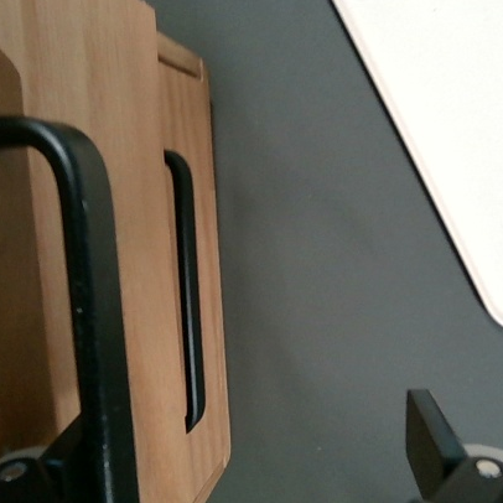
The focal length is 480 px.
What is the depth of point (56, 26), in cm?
16.8
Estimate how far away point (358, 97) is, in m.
0.362
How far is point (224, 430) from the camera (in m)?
0.412
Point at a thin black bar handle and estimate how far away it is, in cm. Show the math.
Location: (179, 167)
Opposite edges: (177, 154), (198, 421)
Size in the image = √((198 - 177)² + (421 - 154)²) = 268 px
True size ≈ 15.7 cm
Distance = focal length · true size / size in the image = 480 · 15.7 / 268 = 28.1 cm
